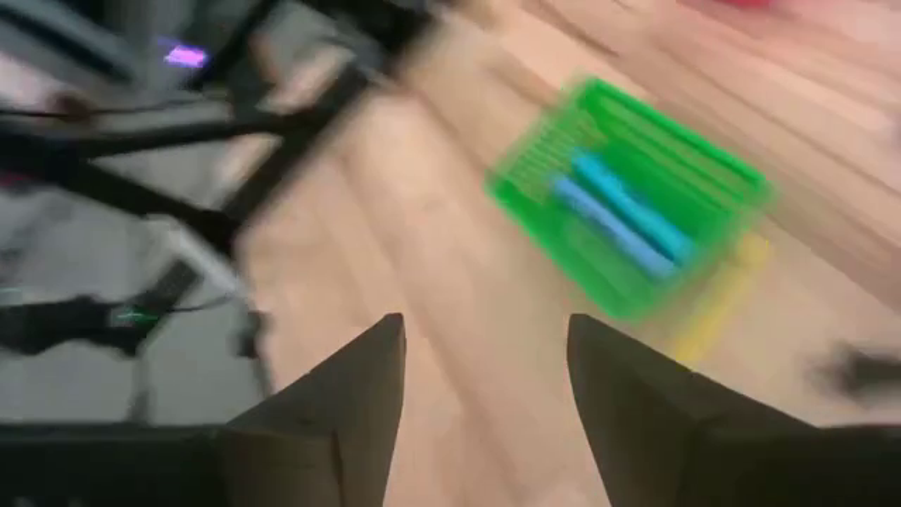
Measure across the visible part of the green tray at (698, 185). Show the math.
Real size ≈ 15.2 cm
Edges: (551, 111), (705, 265)
Size in the image = sqrt((705 - 551)^2 + (265 - 111)^2) = 218 px
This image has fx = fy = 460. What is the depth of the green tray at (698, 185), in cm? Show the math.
Distance = focal length * real size / size in the image = 460 * 15.2 / 218 = 32.1 cm
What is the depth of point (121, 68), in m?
4.63
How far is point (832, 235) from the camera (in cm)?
26.5
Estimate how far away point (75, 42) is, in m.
4.35
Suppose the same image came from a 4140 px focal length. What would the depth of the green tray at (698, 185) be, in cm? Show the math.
Distance = focal length * real size / size in the image = 4140 * 15.2 / 218 = 288.7 cm
